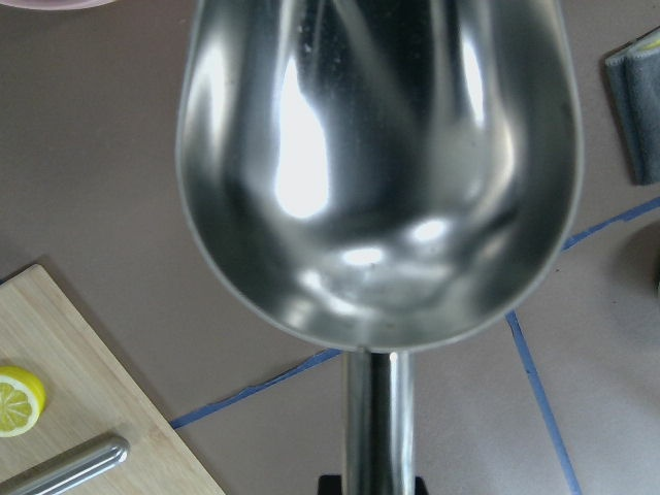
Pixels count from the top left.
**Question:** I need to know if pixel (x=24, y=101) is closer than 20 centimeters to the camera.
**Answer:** No

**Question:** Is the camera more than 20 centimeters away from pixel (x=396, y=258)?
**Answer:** No

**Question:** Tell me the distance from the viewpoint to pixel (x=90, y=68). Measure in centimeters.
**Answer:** 36.4 centimeters

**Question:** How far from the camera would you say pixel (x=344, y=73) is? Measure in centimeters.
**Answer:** 10.8 centimeters

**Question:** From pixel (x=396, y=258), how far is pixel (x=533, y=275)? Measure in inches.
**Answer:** 1.2 inches

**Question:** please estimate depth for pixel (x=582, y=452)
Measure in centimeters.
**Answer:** 51.3 centimeters

